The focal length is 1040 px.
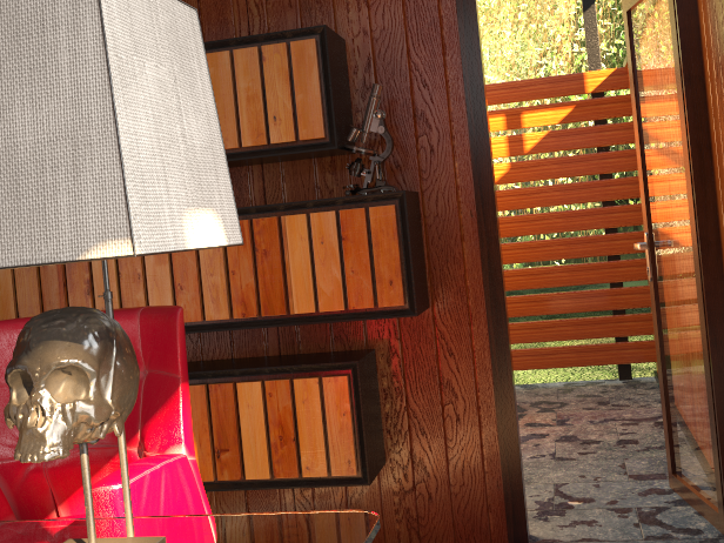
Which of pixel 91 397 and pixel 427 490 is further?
pixel 427 490

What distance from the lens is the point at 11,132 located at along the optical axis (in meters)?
0.92

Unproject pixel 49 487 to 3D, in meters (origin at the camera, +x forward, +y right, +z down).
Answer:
(2.58, -0.77, 0.53)

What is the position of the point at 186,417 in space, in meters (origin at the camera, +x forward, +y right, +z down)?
(2.37, -0.40, 0.33)

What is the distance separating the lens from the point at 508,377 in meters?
3.47

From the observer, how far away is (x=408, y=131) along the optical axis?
138 inches

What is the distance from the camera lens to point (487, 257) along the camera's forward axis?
3463 mm

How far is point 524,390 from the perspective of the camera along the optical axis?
657cm

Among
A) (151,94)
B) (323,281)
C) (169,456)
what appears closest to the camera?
(151,94)

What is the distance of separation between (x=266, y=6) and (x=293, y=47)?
1.37ft

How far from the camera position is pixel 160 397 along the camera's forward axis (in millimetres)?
2453

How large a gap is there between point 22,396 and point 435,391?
2548mm

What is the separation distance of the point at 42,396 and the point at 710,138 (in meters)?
2.73

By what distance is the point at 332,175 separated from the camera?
355 centimetres

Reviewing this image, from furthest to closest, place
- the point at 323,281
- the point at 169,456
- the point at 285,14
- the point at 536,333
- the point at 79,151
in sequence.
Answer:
the point at 536,333 → the point at 285,14 → the point at 323,281 → the point at 169,456 → the point at 79,151

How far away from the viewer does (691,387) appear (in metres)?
3.68

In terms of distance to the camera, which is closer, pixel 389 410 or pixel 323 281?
pixel 323 281

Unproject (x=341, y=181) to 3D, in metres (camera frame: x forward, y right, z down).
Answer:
(3.55, -0.07, -0.31)

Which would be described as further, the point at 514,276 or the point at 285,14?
the point at 514,276

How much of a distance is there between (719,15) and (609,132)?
367 centimetres

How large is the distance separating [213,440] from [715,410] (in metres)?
1.62

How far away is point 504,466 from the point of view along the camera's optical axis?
349 centimetres

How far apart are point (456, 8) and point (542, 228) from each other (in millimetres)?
3350
